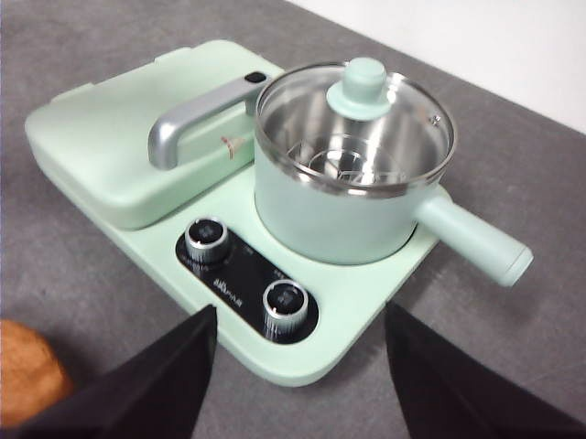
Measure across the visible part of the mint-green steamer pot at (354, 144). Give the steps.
True size ≈ 15.3 cm
Edge pixels: (384, 257), (407, 79)
Size in the image = √((407 − 384)² + (257 − 79)²) = 179 px
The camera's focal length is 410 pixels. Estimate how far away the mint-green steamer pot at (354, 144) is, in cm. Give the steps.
Distance = focal length × true size / size in the image = 410 × 15.3 / 179 = 35.0 cm
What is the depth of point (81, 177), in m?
0.341
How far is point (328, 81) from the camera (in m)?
0.366
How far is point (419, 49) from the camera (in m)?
0.709
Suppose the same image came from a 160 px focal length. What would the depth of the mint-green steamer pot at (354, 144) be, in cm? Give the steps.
Distance = focal length × true size / size in the image = 160 × 15.3 / 179 = 13.7 cm
